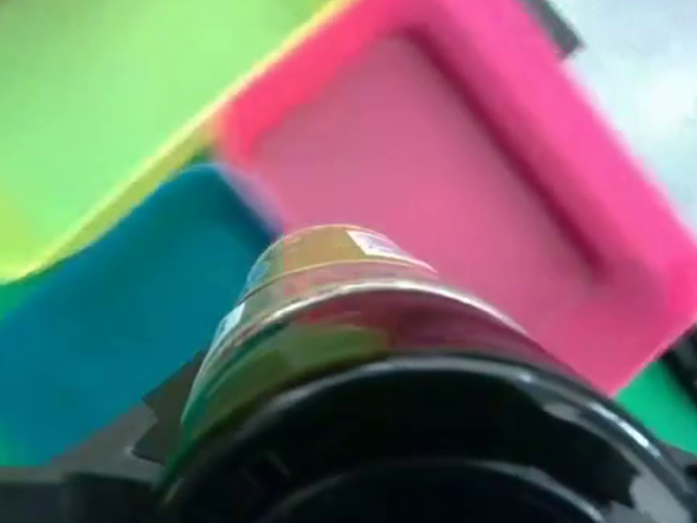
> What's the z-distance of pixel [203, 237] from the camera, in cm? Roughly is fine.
24 centimetres
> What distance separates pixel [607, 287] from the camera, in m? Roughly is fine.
0.26 metres
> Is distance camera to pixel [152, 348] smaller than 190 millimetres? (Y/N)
N
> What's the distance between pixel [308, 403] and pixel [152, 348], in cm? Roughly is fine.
22 centimetres
